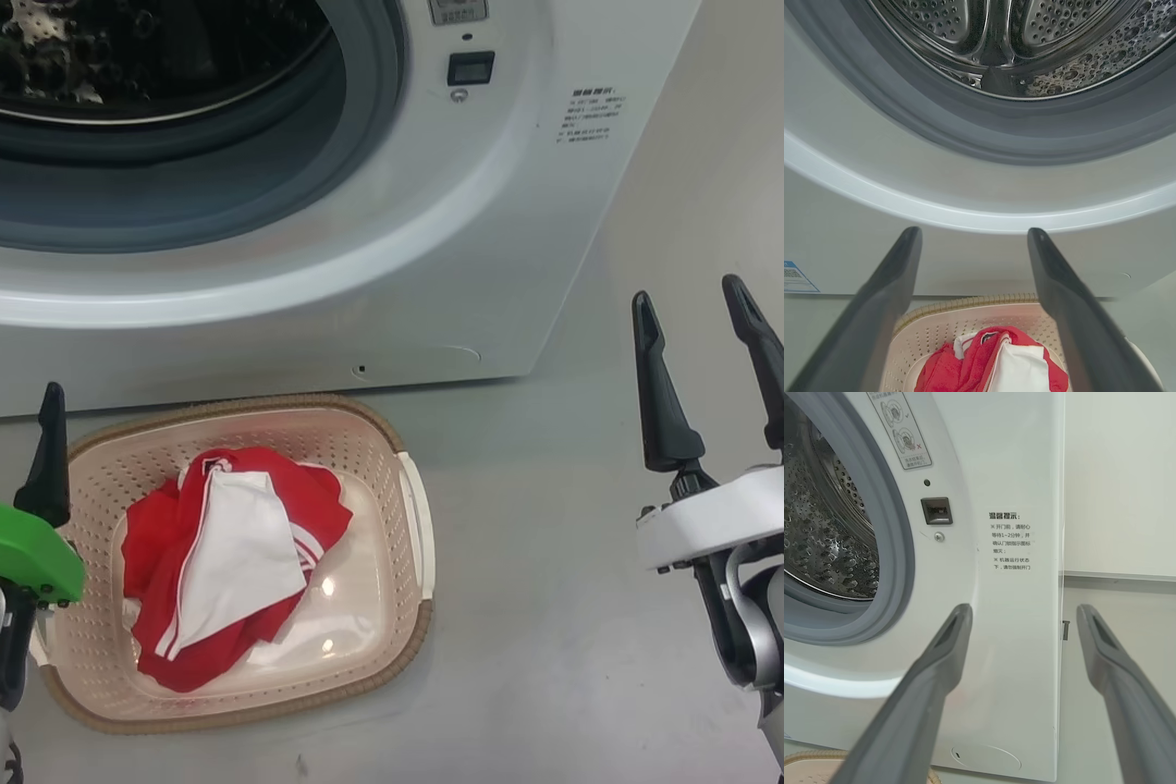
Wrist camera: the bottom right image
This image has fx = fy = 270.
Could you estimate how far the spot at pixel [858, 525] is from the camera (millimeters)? 662
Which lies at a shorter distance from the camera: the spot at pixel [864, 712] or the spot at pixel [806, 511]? spot at pixel [864, 712]
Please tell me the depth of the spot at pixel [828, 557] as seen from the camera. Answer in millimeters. 566
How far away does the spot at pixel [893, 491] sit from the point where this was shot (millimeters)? 210
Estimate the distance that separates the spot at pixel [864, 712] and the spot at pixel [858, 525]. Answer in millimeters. 441
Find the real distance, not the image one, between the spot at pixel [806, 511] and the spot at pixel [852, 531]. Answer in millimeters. 97
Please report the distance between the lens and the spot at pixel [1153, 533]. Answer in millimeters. 682
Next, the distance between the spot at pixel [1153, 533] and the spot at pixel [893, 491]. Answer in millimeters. 724
